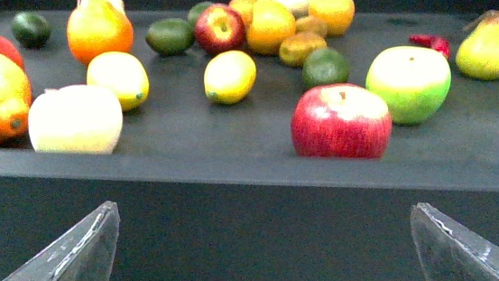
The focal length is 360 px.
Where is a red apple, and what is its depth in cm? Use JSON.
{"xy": [341, 121], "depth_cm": 27.5}
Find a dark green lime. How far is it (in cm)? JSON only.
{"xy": [326, 68], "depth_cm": 45.3}
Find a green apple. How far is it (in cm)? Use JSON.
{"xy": [409, 83], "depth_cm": 35.9}
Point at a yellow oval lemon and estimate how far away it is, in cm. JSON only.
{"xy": [230, 76], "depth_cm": 42.7}
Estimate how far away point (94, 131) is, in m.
0.298
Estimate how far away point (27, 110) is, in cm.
33.4
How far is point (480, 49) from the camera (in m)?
0.485
